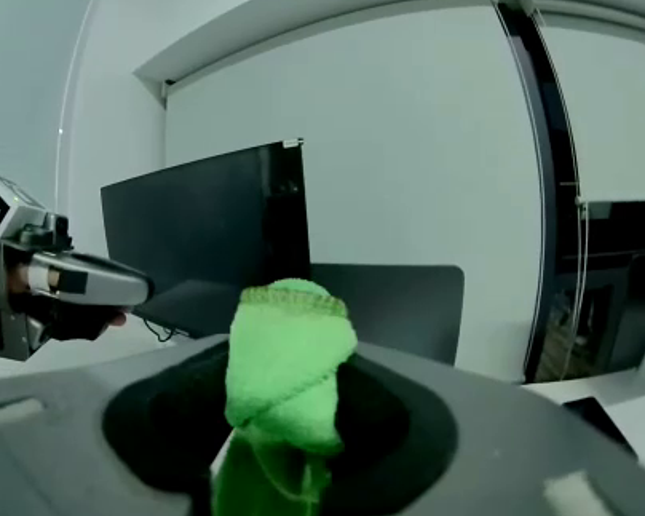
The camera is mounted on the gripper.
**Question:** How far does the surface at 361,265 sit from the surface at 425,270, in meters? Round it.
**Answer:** around 0.11 metres

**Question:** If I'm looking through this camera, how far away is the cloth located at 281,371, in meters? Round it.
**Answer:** around 0.07 metres

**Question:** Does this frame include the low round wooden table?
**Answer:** no

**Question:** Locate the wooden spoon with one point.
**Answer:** not in view

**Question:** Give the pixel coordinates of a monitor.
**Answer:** 203,230

